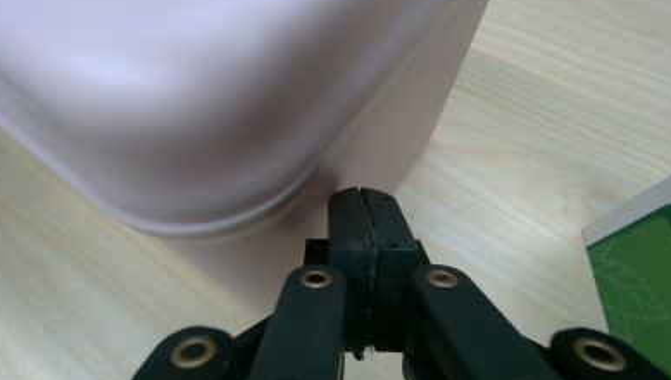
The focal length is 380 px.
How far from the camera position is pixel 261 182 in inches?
3.33

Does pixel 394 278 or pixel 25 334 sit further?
pixel 25 334

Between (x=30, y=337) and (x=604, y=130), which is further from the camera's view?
(x=604, y=130)

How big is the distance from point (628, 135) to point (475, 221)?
0.385 feet

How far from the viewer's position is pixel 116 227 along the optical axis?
0.20 metres

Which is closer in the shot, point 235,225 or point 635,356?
point 635,356

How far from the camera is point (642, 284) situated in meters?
0.16

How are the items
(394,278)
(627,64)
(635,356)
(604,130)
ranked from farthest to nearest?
1. (627,64)
2. (604,130)
3. (394,278)
4. (635,356)

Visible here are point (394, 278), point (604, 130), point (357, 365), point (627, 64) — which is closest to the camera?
point (394, 278)

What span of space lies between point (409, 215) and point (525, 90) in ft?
0.40

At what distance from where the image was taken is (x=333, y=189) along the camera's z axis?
119 mm

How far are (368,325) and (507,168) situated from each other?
17.0 cm

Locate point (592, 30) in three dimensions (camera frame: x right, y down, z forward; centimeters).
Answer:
(18.5, -11.5, 27.4)

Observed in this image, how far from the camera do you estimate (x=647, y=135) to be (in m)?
0.23

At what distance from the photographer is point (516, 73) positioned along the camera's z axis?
0.831 ft

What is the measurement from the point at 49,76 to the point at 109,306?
143 millimetres

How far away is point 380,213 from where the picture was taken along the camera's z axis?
95mm

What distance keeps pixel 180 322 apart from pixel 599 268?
0.20m

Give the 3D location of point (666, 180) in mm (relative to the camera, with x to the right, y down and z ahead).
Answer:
(131, -4, 150)

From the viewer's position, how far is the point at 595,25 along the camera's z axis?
0.28m

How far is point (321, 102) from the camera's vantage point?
3.42 inches

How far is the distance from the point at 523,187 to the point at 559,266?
46 millimetres

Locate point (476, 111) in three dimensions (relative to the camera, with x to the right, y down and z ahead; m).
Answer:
(0.089, -0.049, 0.238)
